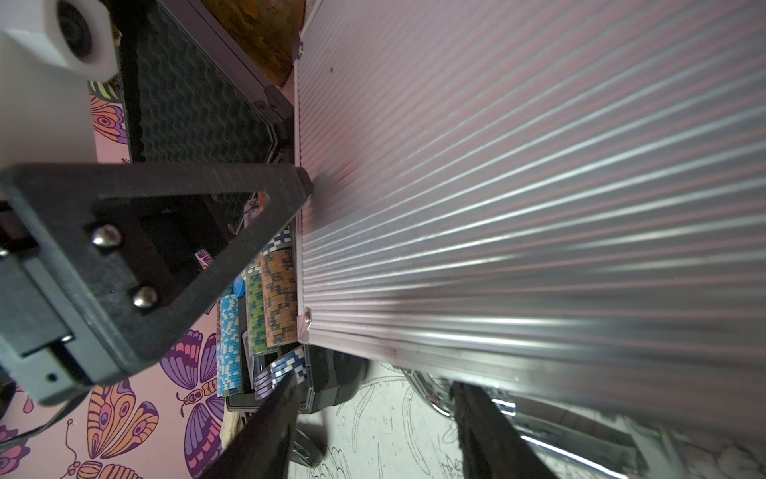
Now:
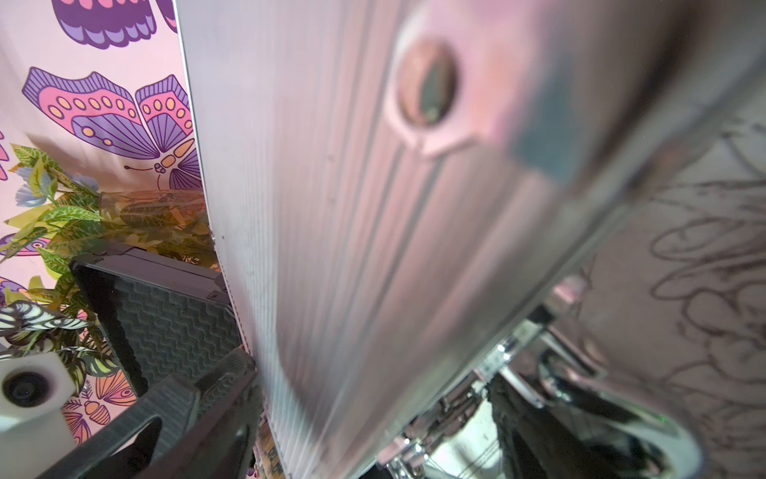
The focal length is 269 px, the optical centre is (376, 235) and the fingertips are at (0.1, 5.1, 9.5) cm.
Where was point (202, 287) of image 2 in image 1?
[249, 86]
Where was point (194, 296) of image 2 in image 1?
[237, 89]
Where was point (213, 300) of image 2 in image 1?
[258, 109]
